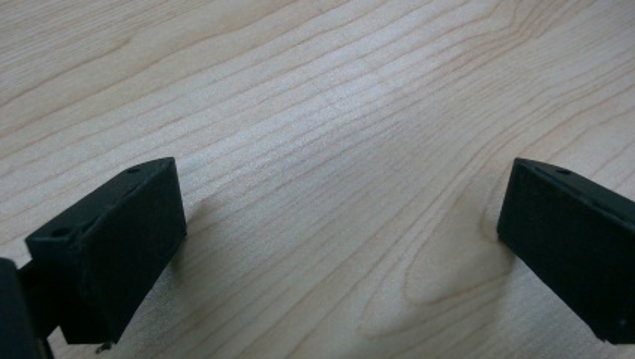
I wonder if the spot at pixel x=125, y=277 is further away from the camera than the spot at pixel x=261, y=323. (yes/no)
No
Please tell me whether the spot at pixel x=159, y=258 or the spot at pixel x=379, y=223 is farther from the camera.
spot at pixel x=379, y=223
The spot at pixel x=409, y=235 is how far from the camera in cm?
9.5
If you stretched a string from the spot at pixel x=159, y=258 straight to the spot at pixel x=48, y=26, how long would it be in cm?
11.4
The spot at pixel x=48, y=26 closer than the spot at pixel x=211, y=261? (yes/no)
No
Find the real distance, not the image one, between the spot at pixel x=409, y=235 and the spot at pixel x=211, y=261. (in cm)
5.7
dist the spot at pixel x=379, y=223 to the spot at pixel x=125, y=277 in cm?
6.6
